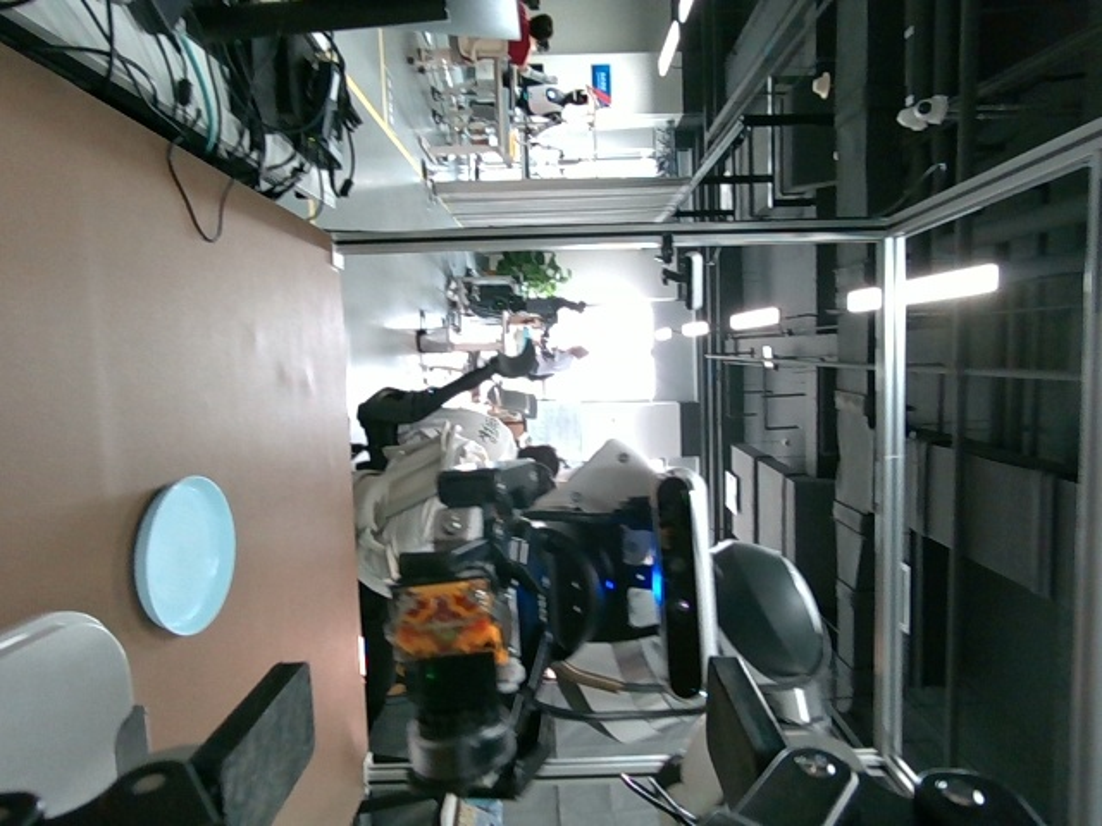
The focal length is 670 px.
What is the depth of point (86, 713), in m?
0.423
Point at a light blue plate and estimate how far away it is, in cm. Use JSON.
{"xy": [185, 551], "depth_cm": 79.7}
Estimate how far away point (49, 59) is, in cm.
65.3
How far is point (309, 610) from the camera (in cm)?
121.4
